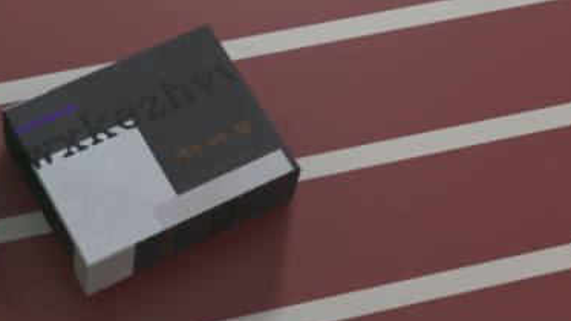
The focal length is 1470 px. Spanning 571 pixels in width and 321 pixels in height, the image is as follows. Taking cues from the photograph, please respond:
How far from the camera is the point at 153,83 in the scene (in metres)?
0.562

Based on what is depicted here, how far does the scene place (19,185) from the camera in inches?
22.23

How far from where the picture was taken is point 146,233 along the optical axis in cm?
53.2

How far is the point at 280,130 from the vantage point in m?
0.591
